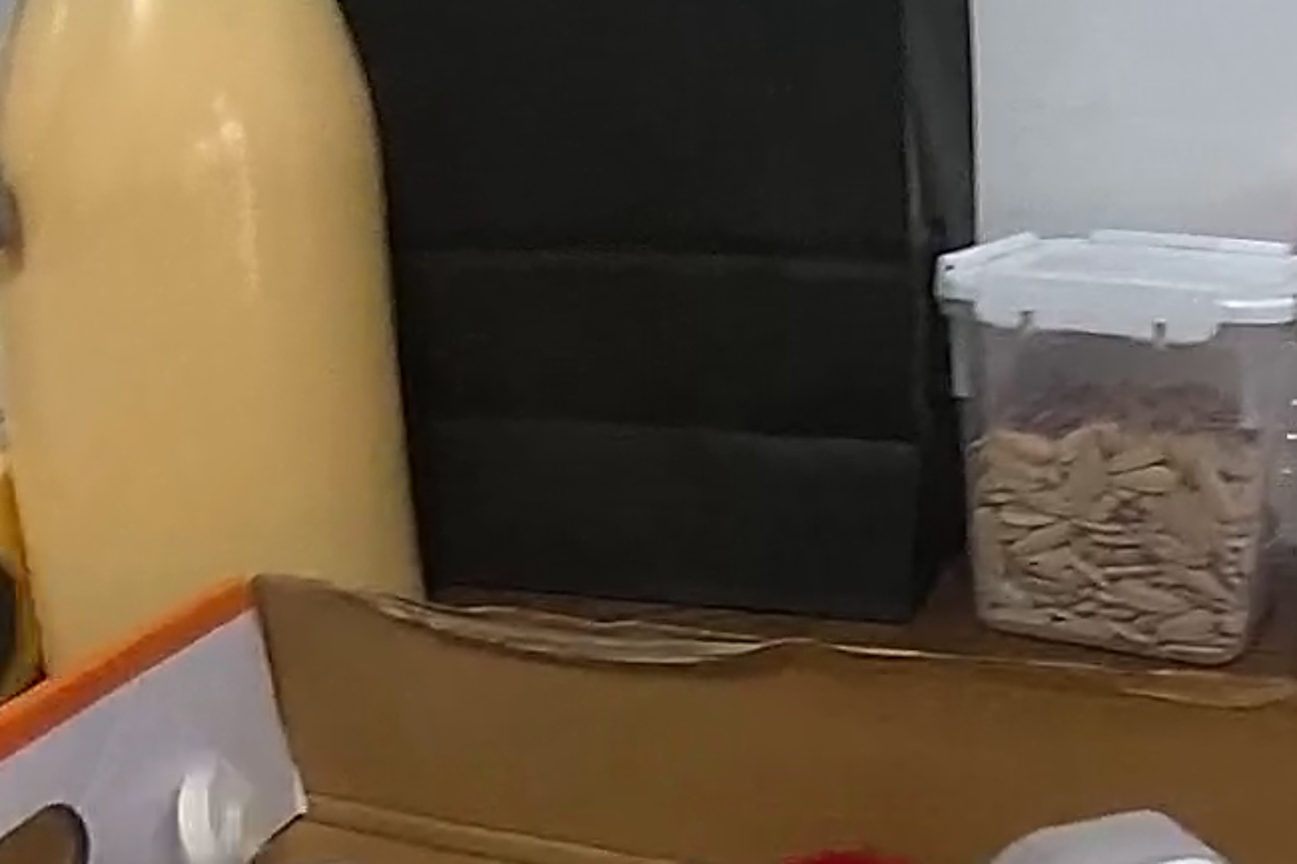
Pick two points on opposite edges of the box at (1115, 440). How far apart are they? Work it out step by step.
Actual span ≈ 10.3 cm
Opposite edges: (962, 427), (1280, 456)
Apparent span = √((1280 − 962)² + (456 − 427)²) = 319 px
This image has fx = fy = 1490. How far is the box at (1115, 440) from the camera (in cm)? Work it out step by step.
Depth = focal length × actual span ÷ apparent span = 1490 × 10.3 ÷ 319 = 48.1 cm
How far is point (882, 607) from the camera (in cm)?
51.5
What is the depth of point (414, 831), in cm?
36.7
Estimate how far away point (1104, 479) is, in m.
0.465
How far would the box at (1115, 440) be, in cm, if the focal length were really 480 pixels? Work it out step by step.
Depth = focal length × actual span ÷ apparent span = 480 × 10.3 ÷ 319 = 15.5 cm
